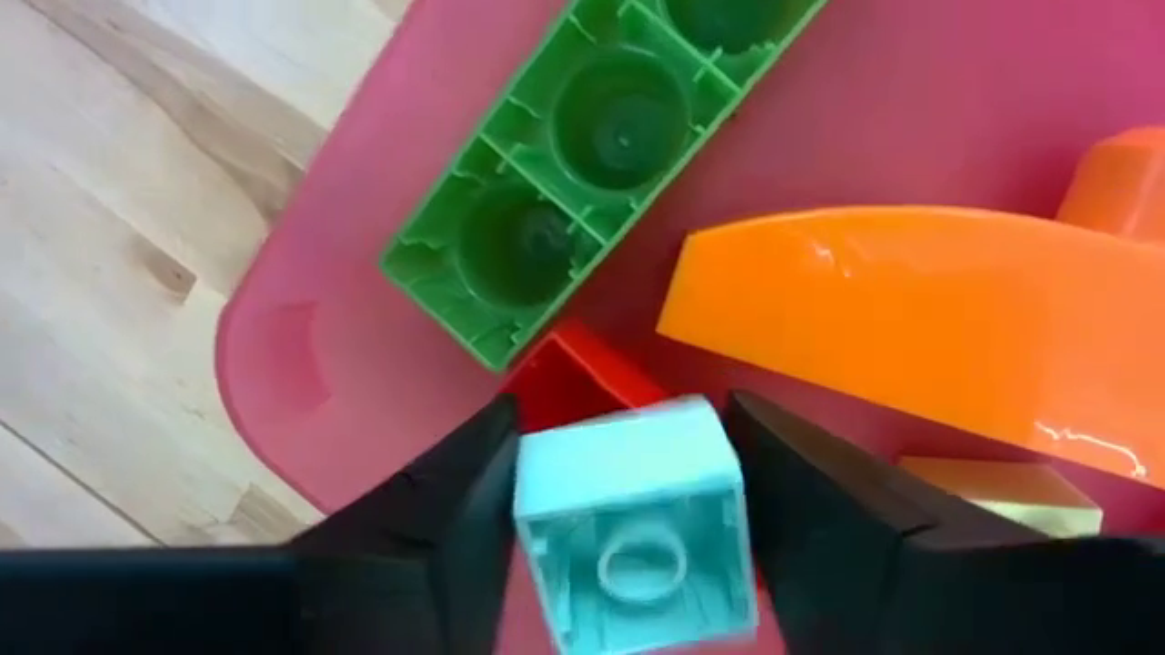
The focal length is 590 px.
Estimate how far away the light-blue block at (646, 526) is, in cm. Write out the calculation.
Physical size ≈ 3.1 cm
Edge pixels: (522, 545), (745, 512)
Apparent size = √((745 − 522)² + (545 − 512)²) = 225 px
Depth = focal length × physical size / apparent size = 590 × 3.1 / 225 = 8.1 cm
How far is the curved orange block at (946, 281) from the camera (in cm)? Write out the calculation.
Physical size ≈ 3.5 cm
Edge pixels: (909, 412), (968, 209)
Apparent size = √((968 − 909)² + (412 − 209)²) = 211 px
Depth = focal length × physical size / apparent size = 590 × 3.5 / 211 = 9.8 cm
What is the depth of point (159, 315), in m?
0.167
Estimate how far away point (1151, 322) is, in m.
0.093
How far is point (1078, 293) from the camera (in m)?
0.094
